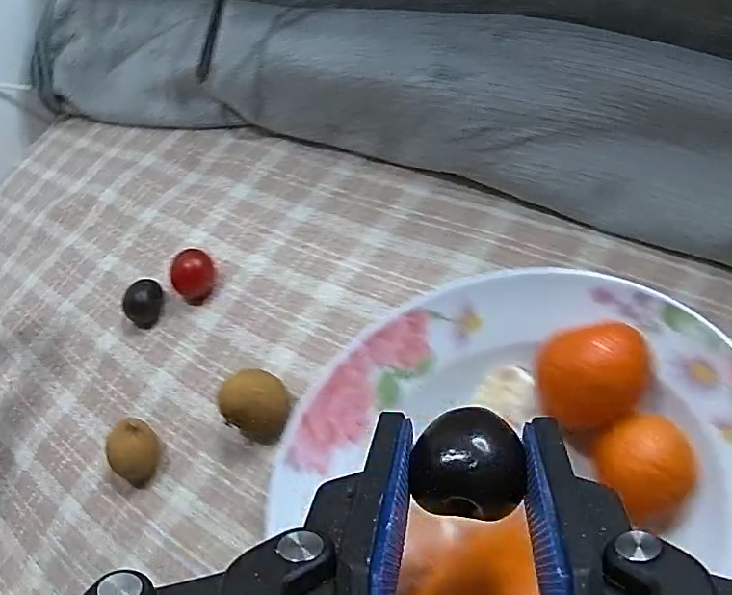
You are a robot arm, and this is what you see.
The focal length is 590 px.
Find the depth of the spot at (266, 487). Spell it out.
Twenty-four centimetres
How far from the camera would you say the spot at (294, 374) is? Spell it out.
Twenty-seven centimetres
How far off is the spot at (595, 44) from whoever took this picture? Spell it out.
Twenty-four centimetres
Give me the range from the camera to the spot at (480, 541). Spell it out.
Fifteen centimetres
